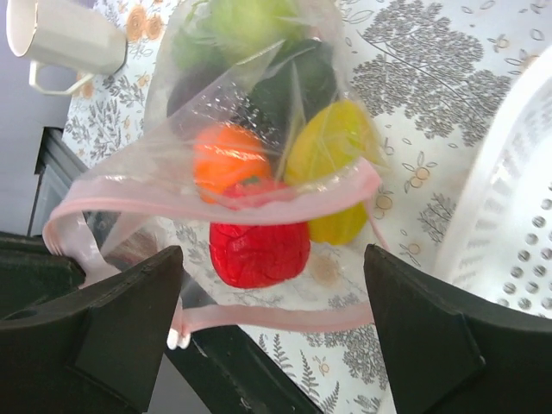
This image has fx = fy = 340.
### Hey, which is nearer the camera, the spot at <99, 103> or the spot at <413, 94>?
The spot at <413, 94>

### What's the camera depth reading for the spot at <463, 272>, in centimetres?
Roughly 19.6 centimetres

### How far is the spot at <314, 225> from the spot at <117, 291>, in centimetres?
Roughly 14.8 centimetres

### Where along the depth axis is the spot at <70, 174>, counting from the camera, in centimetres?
Roughly 56.3 centimetres

